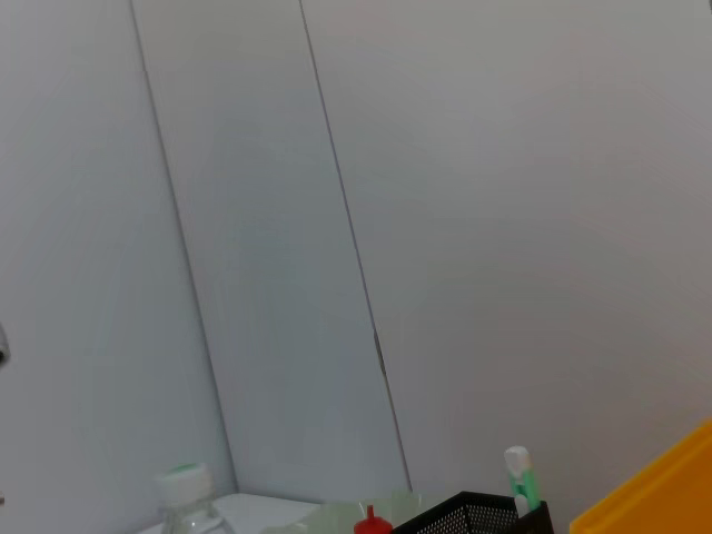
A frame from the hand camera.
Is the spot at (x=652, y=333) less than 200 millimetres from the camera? No
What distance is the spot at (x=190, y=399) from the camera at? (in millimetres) The distance between the camera and the spot at (x=190, y=399) comes out to 1026 millimetres.
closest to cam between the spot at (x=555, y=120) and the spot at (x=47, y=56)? For the spot at (x=555, y=120) versus the spot at (x=47, y=56), closer to the camera is the spot at (x=555, y=120).
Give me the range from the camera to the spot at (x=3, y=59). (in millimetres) Looking through the camera, the spot at (x=3, y=59) is about 927 millimetres away.
